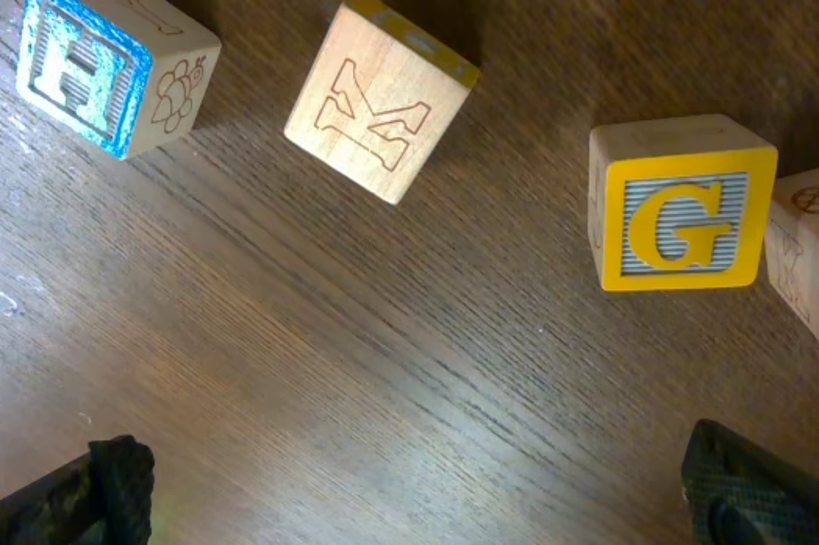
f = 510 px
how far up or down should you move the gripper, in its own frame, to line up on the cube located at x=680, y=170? Go 4.8 cm up.
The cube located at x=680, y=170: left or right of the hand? Right, no doubt.
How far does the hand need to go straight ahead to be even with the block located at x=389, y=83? About 4.0 cm, forward only.
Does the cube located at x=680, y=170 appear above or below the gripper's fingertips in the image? The cube located at x=680, y=170 appears above the gripper's fingertips in the image.
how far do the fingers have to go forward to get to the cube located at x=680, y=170 Looks like 2.9 cm.
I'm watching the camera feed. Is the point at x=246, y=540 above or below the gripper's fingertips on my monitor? In the picture, the point at x=246, y=540 is below the gripper's fingertips.
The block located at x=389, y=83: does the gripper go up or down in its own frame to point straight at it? The gripper should go up.
